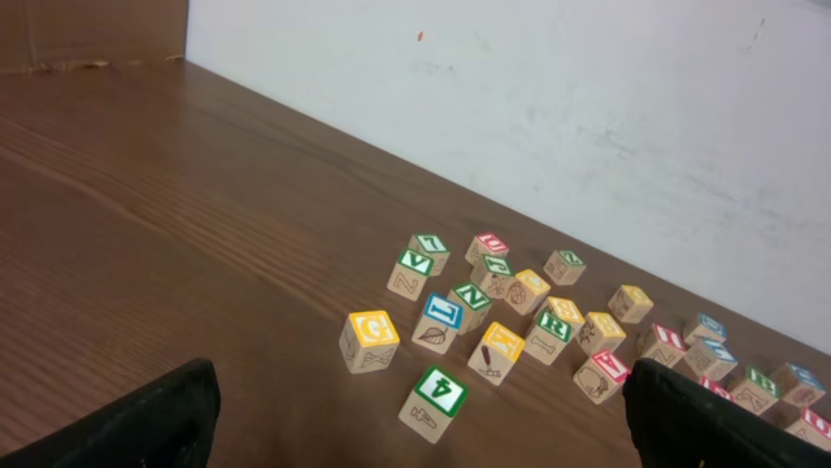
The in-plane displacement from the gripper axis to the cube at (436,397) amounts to 1.2 centimeters to the right and 13.6 centimeters down.
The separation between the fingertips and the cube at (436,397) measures 18.3 centimeters.
